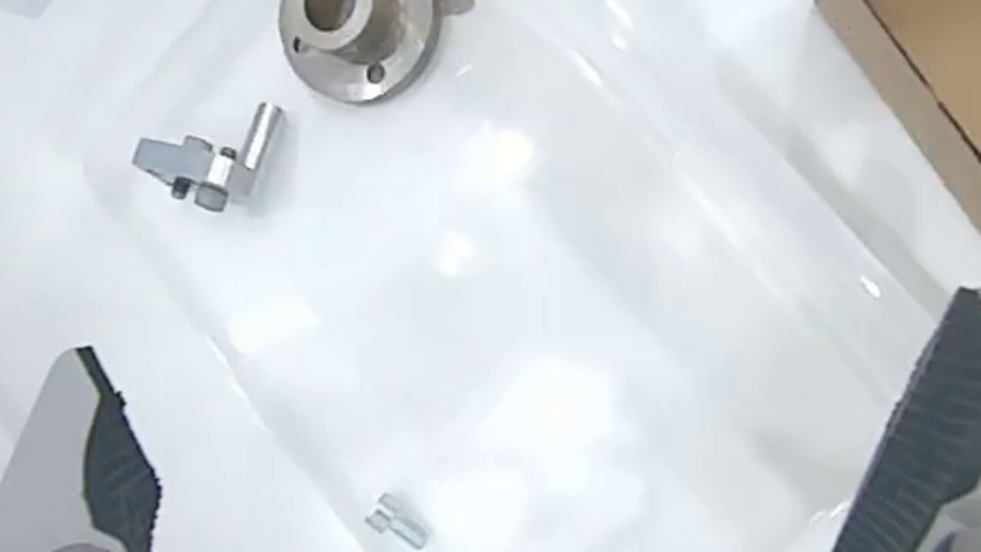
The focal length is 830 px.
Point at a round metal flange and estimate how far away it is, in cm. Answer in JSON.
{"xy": [359, 4], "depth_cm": 26.0}
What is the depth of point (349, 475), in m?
0.291
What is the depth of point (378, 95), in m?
0.274
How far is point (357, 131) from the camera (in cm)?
28.4
